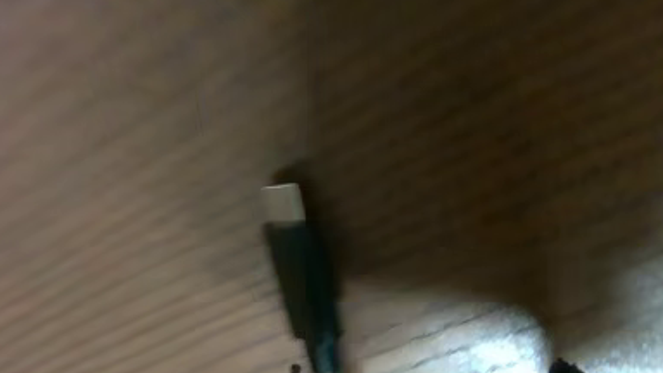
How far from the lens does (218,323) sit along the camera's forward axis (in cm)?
12.0

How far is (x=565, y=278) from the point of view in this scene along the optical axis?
0.092m

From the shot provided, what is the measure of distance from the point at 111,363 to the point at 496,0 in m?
0.113

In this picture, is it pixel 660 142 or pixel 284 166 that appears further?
pixel 284 166

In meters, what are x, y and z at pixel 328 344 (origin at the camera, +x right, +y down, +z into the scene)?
(0.000, 0.031, 0.110)

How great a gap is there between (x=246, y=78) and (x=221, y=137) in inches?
0.48

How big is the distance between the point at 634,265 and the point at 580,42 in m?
0.038

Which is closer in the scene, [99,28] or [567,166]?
[567,166]

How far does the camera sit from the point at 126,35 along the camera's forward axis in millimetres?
108

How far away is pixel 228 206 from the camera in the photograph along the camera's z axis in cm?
11.1

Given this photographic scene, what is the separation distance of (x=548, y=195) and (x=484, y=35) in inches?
1.10

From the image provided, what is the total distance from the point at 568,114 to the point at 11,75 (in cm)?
10.5

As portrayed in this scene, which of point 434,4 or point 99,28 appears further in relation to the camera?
point 99,28

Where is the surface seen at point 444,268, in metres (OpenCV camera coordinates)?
(0.021, 0.015, 0.099)

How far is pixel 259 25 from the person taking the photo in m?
0.099

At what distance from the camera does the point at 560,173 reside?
8.8 centimetres

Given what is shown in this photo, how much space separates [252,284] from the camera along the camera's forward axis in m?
0.114

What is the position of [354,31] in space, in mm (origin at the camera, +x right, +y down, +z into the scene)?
(4, -25, 94)

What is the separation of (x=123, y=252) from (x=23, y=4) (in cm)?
5.0

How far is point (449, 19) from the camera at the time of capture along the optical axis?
3.46 inches

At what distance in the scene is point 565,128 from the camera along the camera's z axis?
0.282 feet
